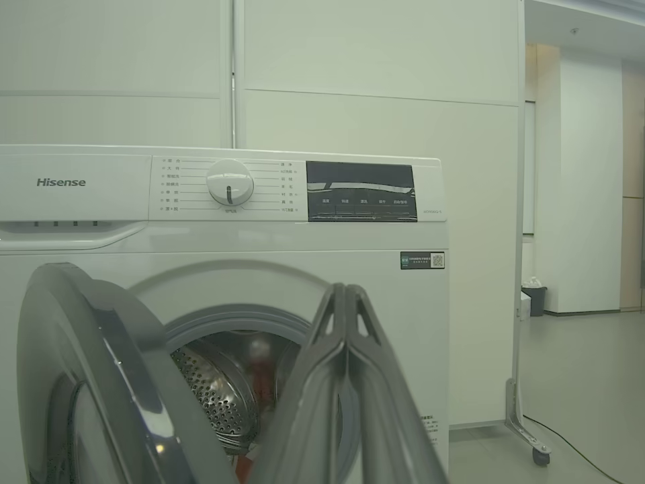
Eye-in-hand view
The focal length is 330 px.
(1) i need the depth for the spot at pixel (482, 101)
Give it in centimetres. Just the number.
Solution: 100.6
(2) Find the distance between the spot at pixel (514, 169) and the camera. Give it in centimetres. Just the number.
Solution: 102.0
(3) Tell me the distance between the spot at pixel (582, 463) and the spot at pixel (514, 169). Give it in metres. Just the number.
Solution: 0.929
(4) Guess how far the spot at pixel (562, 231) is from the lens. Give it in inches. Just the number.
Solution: 97.5
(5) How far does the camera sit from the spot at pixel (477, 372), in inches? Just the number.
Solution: 40.5
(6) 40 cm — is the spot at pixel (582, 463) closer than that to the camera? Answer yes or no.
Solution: No.
